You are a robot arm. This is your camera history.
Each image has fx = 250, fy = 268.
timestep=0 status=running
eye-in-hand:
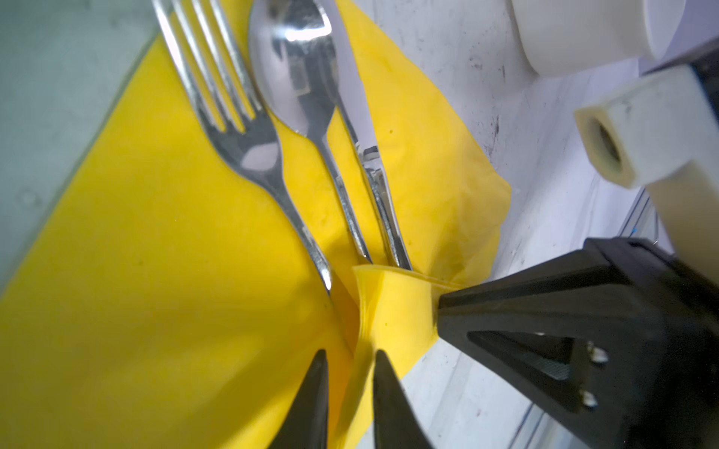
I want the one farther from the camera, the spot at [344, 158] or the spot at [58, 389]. Looks like the spot at [344, 158].
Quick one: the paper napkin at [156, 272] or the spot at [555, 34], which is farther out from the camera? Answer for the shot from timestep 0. The spot at [555, 34], it's more distant.
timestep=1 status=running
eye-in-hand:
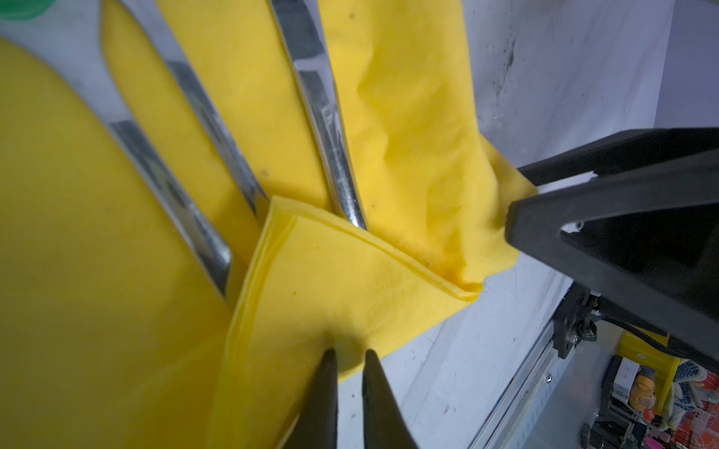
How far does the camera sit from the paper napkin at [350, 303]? It's roughly 0.089 m from the lens.
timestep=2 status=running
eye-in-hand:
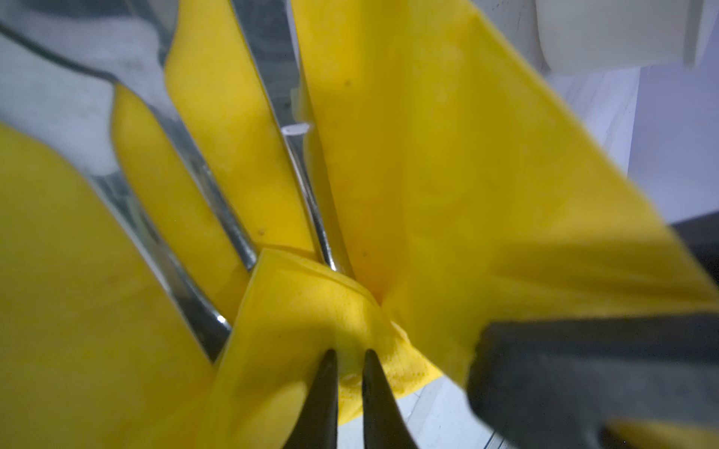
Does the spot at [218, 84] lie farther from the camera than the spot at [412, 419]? nope
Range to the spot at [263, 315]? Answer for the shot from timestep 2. About 0.075 m.
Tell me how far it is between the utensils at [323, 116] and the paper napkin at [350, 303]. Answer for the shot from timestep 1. Best guess: 0.058 m.
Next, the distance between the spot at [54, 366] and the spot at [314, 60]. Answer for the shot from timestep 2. Around 0.094 m, point to point.
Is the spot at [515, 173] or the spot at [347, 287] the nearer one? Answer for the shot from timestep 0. Should be the spot at [347, 287].
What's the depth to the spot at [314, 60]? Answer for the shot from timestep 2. Looks like 0.076 m.
